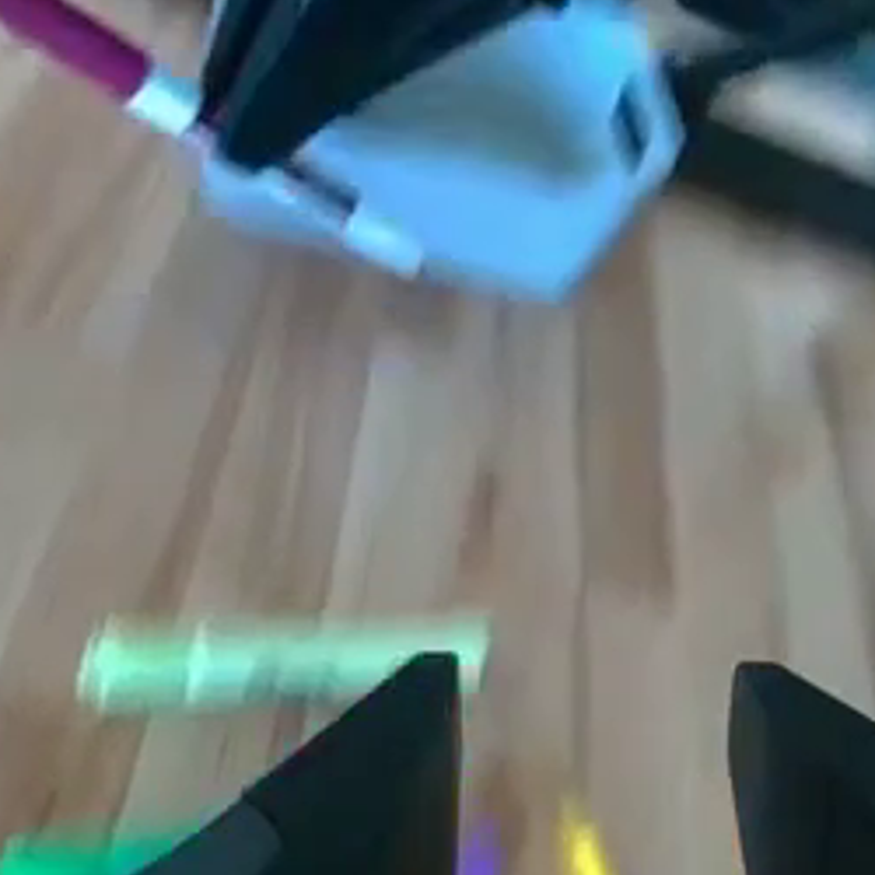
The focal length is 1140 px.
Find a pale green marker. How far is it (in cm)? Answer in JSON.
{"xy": [232, 663], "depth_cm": 33.1}
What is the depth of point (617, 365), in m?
0.512
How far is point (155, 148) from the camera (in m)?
0.481
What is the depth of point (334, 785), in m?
0.076
